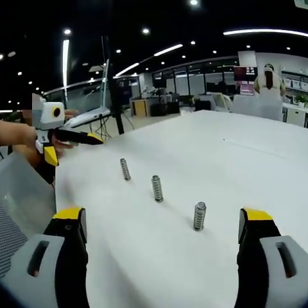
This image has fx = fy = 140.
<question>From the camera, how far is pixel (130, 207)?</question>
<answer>0.25 metres</answer>
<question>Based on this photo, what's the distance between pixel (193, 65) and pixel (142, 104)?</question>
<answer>2.96 metres</answer>
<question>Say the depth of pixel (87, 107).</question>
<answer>4.94 metres</answer>
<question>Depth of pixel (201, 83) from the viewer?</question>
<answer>5.09 metres</answer>
